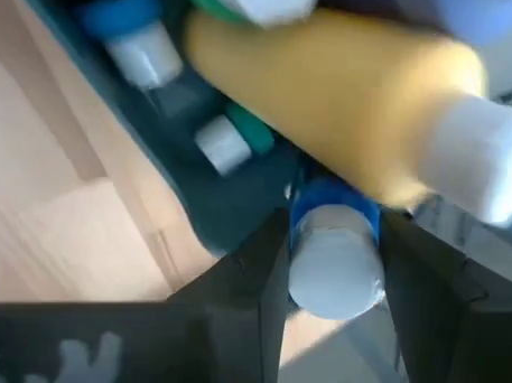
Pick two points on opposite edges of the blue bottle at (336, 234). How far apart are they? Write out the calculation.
Actual size ≈ 4.0 cm
Edges: (335, 319), (338, 179)
Size in the image = √((338 − 335)² + (319 − 179)²) = 140 px
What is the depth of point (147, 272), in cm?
24.2
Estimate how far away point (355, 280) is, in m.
0.092
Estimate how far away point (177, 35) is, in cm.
16.1
